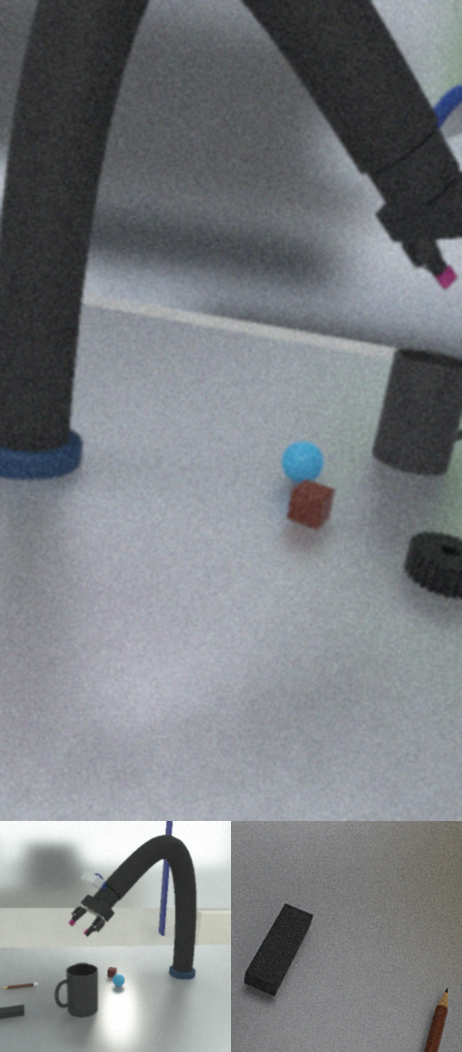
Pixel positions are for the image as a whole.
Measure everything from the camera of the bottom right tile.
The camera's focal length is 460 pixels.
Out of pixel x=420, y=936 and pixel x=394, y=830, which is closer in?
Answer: Pixel x=420, y=936
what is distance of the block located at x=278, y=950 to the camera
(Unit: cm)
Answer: Approximately 36.8 cm
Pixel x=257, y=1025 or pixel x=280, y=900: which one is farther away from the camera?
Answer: Pixel x=280, y=900
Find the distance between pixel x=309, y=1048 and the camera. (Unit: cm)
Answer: Approximately 34.1 cm
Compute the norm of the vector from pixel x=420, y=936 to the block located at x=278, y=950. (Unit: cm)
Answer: Approximately 14.3 cm
